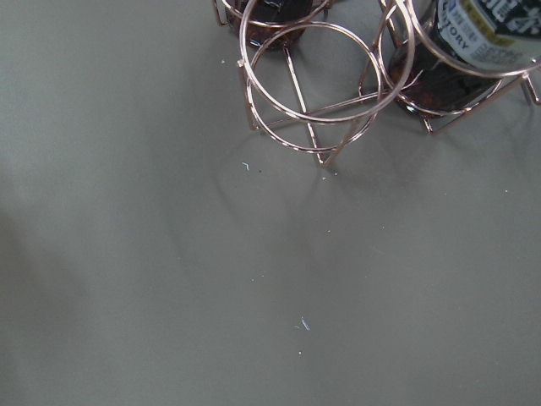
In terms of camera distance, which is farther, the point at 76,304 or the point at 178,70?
the point at 178,70

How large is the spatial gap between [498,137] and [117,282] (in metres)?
0.322

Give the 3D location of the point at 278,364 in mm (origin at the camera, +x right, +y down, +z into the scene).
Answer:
(6, 119, 296)

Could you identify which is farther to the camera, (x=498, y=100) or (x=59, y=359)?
(x=498, y=100)

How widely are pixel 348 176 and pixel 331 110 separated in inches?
2.19

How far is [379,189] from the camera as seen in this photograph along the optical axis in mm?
310

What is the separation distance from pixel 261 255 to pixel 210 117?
11.8 cm

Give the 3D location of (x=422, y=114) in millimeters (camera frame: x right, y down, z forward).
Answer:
(121, -73, 315)

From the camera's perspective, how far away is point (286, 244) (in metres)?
0.305

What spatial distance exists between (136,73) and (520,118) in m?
0.314

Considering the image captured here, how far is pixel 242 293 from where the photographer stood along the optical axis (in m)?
0.301

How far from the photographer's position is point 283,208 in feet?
1.011

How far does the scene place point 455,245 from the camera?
306 mm

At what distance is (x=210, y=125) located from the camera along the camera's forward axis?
0.317 metres

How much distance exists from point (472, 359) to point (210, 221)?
0.739ft

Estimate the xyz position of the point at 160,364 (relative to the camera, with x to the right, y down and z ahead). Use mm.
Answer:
(-83, 120, 296)

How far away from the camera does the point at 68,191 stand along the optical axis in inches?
12.22

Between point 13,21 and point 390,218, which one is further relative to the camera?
point 13,21

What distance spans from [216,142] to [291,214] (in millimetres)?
83

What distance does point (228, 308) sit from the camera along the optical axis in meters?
0.300

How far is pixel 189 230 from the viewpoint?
1.006ft
